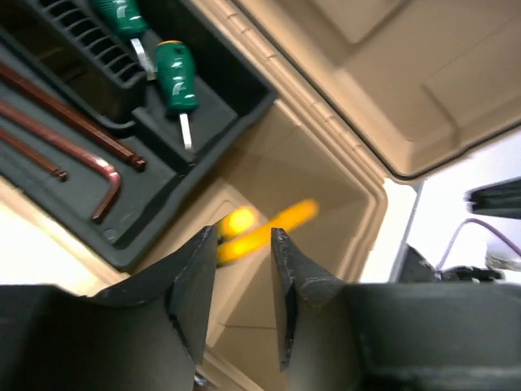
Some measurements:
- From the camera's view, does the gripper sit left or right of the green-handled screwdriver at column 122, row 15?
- right
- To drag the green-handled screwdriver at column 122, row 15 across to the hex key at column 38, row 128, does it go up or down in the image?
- down
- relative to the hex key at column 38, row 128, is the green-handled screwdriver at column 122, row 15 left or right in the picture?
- right
